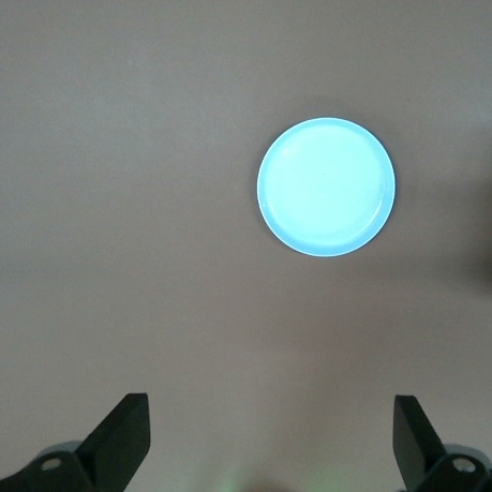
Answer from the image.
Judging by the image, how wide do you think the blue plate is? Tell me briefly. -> About 18.5 cm across.
